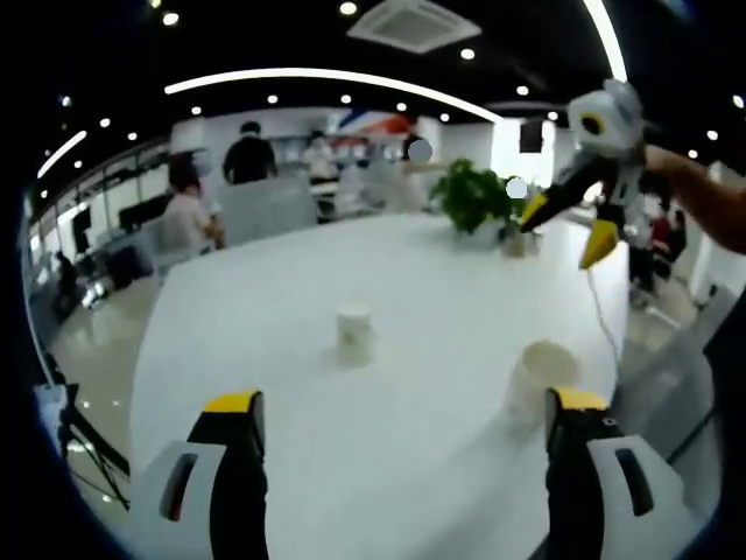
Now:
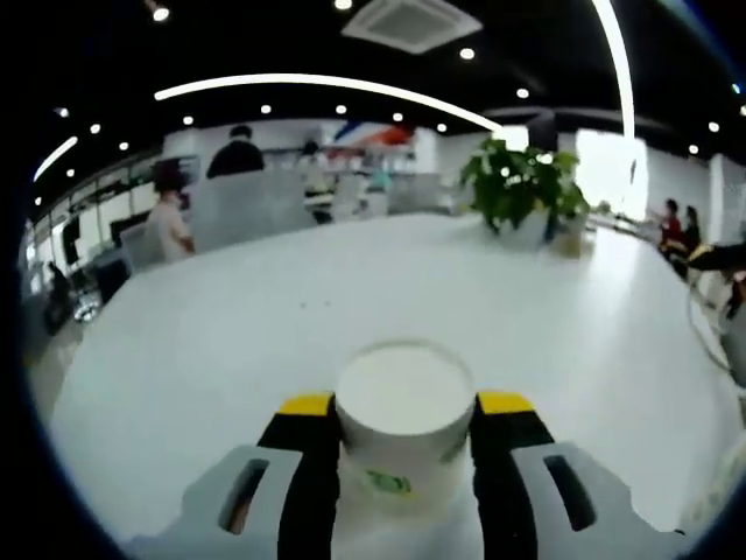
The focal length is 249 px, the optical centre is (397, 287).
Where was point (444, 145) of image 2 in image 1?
[447, 133]
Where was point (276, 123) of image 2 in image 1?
[283, 111]
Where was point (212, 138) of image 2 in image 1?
[221, 127]
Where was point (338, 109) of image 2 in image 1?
[343, 98]
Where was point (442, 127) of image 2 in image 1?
[445, 117]
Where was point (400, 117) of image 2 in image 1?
[404, 106]
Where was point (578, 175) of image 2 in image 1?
hidden
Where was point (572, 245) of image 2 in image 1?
[517, 248]
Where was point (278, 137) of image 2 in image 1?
[284, 125]
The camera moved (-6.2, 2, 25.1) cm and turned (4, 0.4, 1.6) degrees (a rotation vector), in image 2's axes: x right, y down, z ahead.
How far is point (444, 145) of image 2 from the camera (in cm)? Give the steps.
Same point in image 1: (447, 133)
Lens distortion: too large to triangulate
Depth by eye: about 592.4 cm
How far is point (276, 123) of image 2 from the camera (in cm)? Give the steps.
Same point in image 1: (283, 111)
Lens distortion: too large to triangulate
Depth by eye: about 360.7 cm
